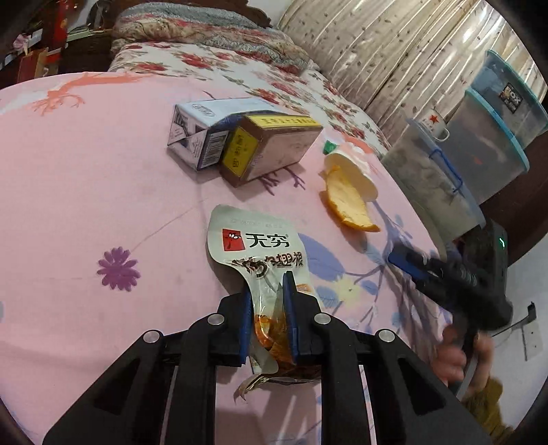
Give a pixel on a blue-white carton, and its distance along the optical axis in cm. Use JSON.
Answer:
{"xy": [202, 134], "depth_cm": 13.5}

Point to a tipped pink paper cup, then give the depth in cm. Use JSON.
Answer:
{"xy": [356, 168], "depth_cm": 24.3}

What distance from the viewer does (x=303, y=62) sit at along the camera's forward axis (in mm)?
1135

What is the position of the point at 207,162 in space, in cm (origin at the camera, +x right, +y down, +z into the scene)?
(-4.9, -5.4, 15.6)

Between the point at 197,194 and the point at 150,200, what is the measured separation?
37 millimetres

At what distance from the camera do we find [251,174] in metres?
0.178

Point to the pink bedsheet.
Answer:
[86, 205]

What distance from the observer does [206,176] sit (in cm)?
16.8

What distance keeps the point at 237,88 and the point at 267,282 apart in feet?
2.081

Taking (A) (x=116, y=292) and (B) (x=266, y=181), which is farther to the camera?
(B) (x=266, y=181)

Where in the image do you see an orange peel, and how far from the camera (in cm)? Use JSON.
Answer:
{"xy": [349, 202], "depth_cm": 23.1}

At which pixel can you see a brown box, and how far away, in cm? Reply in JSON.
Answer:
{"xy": [271, 147], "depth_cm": 16.5}

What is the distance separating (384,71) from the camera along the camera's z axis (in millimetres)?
982

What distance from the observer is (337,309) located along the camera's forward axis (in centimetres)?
15.6

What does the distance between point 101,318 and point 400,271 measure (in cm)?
31.2

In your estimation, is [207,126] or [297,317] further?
[207,126]

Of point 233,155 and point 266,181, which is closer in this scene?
point 233,155

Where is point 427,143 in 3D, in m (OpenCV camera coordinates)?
(0.521, -0.285, 0.501)

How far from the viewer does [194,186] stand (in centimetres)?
15.6

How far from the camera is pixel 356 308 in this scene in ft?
0.546

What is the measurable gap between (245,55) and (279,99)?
2.320 feet

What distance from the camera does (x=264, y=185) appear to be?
198 millimetres
